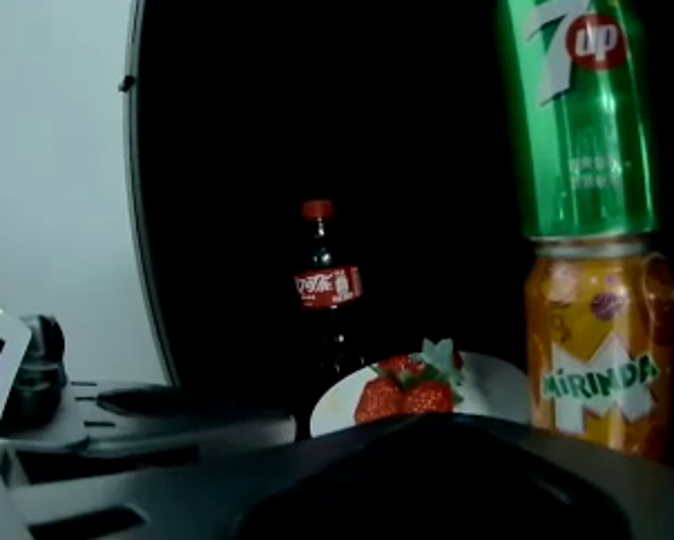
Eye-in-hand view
* **point (563,83) z-depth:** 8 centimeters
* **point (648,331)–point (559,34) distance:** 10 centimeters
* **further back: point (177,434) or point (663,411):** Point (177,434)
* **point (648,331) distance from lens:** 7 centimeters
* **point (643,378) range from camera:** 7 centimeters
* **camera-to-point (659,264) distance:** 7 centimeters
